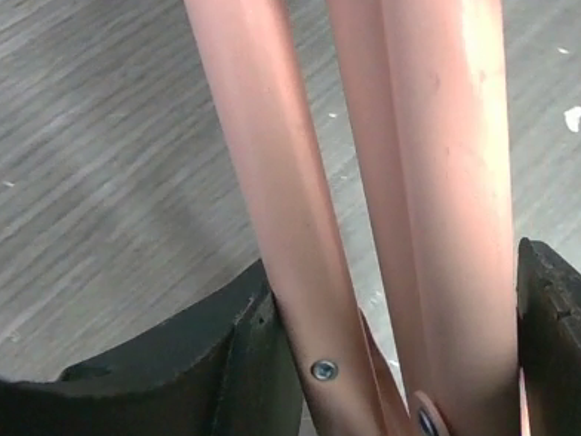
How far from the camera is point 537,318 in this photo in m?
0.105

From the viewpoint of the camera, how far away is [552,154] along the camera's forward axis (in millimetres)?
231

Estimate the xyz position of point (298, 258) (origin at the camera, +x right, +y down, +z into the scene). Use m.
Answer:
(0.002, 0.006, 0.101)

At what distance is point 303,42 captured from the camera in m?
0.216

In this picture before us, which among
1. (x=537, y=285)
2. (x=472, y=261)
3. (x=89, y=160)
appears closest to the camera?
(x=472, y=261)

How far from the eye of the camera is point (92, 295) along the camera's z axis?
0.658ft

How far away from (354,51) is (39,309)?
0.147 meters

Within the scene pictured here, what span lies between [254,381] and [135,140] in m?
0.124

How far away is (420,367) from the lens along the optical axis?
3.69 inches

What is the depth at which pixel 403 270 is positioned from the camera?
0.091 meters

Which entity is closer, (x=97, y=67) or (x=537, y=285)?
(x=537, y=285)

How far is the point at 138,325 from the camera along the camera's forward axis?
0.202m

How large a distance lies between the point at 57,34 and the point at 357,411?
149 mm

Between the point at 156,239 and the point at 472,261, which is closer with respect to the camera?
the point at 472,261

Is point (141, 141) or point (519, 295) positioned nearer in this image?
point (519, 295)

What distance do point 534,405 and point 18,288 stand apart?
0.146 m

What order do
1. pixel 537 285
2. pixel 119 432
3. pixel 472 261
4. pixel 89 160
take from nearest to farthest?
pixel 119 432
pixel 472 261
pixel 537 285
pixel 89 160

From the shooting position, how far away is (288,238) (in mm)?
99

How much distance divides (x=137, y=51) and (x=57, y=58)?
0.022m

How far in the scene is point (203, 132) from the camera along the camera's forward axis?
0.208m

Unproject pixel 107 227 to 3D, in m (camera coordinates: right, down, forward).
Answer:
(-0.052, 0.002, 0.202)

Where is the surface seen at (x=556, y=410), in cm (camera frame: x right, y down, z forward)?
(4.0, 3.0, 9.4)

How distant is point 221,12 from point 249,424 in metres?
0.056
